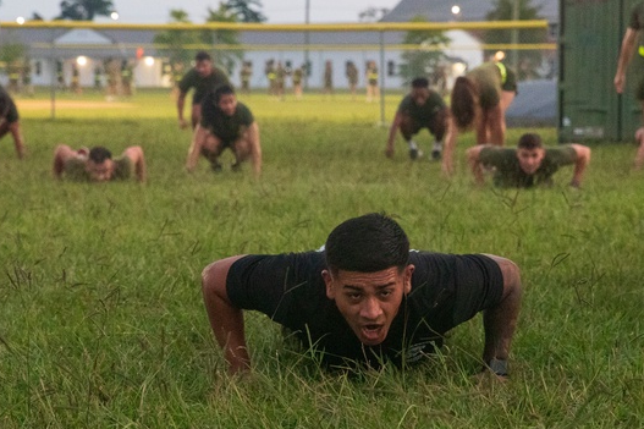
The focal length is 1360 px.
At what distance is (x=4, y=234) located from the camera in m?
8.70

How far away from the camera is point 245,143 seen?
50.1 ft

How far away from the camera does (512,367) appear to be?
15.4 ft

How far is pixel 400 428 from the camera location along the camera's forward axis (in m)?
3.93

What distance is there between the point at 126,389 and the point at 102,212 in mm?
5681

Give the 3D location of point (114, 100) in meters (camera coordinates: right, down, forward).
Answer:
(-7.62, -4.17, 50.15)

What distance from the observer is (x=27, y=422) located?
13.4 ft

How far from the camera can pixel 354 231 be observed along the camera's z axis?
4214mm

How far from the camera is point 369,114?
35247mm

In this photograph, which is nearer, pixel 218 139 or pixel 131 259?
pixel 131 259

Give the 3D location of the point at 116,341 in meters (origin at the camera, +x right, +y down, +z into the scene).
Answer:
(-0.80, 0.49, 5.30)

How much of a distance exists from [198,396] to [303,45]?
29601 mm

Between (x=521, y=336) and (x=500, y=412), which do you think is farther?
(x=521, y=336)

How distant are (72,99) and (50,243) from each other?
4476cm

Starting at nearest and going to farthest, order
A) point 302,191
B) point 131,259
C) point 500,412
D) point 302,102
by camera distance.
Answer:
point 500,412
point 131,259
point 302,191
point 302,102

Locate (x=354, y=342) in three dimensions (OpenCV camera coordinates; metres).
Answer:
(0.11, 0.44, 4.67)

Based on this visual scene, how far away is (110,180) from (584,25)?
11.2m

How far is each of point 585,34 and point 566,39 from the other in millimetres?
322

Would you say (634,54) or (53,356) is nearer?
(53,356)

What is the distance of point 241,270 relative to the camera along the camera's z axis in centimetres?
460

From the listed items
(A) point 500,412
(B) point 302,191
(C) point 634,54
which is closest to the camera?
(A) point 500,412

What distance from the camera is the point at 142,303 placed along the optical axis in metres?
6.10

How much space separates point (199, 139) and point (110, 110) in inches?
958
